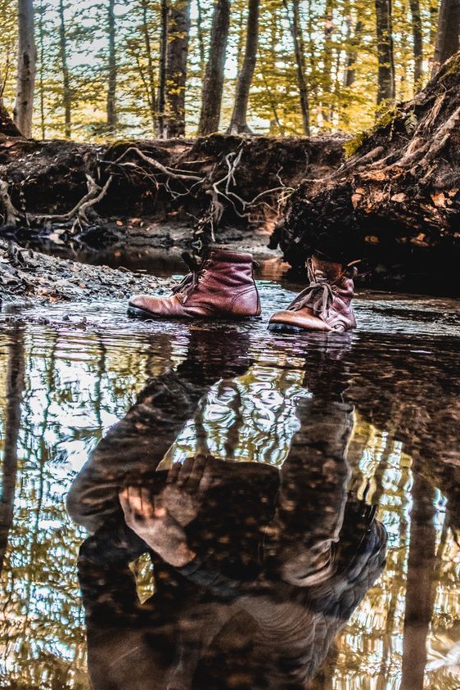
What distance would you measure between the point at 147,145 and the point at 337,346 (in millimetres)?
10498

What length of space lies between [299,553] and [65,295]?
4.79 m

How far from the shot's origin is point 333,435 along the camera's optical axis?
237cm

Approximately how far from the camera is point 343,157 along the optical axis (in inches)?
484

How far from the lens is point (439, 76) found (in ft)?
25.4

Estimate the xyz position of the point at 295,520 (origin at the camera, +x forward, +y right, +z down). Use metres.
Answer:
(1.66, 0.15, 0.39)

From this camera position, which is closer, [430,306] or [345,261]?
[430,306]

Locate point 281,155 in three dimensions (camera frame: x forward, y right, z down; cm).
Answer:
(1309, 88, -325)

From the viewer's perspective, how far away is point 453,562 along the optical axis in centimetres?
142

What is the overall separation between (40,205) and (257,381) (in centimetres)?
1145

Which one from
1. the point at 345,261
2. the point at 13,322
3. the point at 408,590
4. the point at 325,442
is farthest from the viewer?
the point at 345,261

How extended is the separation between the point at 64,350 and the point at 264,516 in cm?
229

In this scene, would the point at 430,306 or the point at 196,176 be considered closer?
the point at 430,306

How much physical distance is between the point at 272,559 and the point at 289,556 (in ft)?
0.14

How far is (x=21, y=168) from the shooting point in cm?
1341

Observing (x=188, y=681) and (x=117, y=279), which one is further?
(x=117, y=279)

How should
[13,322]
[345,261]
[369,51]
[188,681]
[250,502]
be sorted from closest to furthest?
[188,681]
[250,502]
[13,322]
[345,261]
[369,51]

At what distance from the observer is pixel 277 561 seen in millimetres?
1428

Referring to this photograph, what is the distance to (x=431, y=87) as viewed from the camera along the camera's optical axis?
7.74m

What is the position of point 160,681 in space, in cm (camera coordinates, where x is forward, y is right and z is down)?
(102, -10, 46)

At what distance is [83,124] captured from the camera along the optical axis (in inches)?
1014

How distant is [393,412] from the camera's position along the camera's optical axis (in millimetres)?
2712

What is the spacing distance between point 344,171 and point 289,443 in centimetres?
621
